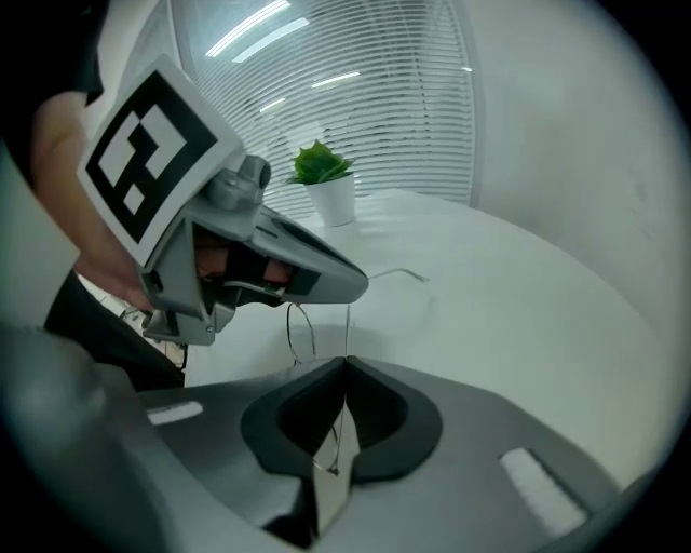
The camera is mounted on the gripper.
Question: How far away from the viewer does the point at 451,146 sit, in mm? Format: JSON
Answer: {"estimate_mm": 384}

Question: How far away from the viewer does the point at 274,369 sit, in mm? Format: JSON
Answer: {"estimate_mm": 140}

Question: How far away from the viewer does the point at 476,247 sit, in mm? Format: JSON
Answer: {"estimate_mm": 214}

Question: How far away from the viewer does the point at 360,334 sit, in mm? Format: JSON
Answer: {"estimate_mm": 156}

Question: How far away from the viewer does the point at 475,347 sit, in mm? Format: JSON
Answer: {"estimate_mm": 119}

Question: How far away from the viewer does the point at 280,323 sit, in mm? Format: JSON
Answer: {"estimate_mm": 183}

